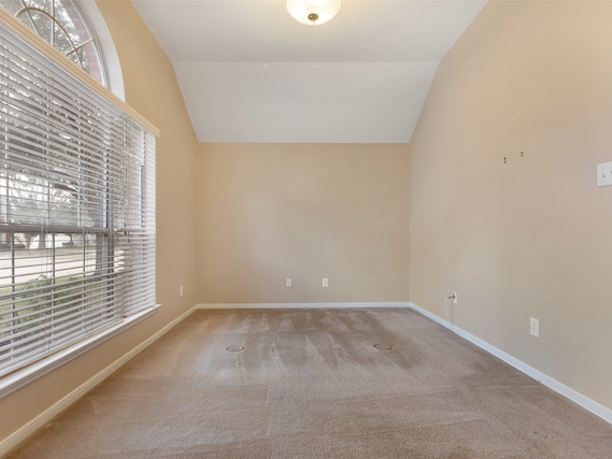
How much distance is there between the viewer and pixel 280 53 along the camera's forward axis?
2.73 m

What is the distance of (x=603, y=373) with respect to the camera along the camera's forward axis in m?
1.51

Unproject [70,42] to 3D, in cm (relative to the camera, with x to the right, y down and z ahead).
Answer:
(-162, -128, 174)

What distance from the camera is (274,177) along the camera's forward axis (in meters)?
3.72

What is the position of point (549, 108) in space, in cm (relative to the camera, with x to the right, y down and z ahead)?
(159, -80, 180)

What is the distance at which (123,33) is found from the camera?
6.62 feet

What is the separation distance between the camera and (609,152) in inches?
58.5

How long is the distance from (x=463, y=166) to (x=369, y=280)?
1.87 m

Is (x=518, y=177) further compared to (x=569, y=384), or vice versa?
(x=518, y=177)

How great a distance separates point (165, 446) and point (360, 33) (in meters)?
3.35

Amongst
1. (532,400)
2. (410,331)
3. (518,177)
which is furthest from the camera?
(410,331)

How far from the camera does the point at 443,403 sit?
1.61m

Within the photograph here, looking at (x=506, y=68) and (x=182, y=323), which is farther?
(x=182, y=323)

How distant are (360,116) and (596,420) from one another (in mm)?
3337

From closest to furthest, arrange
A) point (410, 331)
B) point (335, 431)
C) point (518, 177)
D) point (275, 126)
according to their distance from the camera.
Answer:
point (335, 431)
point (518, 177)
point (410, 331)
point (275, 126)

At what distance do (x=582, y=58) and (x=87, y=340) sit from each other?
11.4ft

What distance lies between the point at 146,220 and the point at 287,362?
1779mm

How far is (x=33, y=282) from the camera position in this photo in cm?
135

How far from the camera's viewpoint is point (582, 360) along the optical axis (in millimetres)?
1616

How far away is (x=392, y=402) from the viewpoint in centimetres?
161

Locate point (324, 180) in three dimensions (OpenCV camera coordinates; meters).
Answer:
(0.25, -0.70, 3.77)

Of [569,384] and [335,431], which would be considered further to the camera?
[569,384]

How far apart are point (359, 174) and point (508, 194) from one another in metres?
1.93
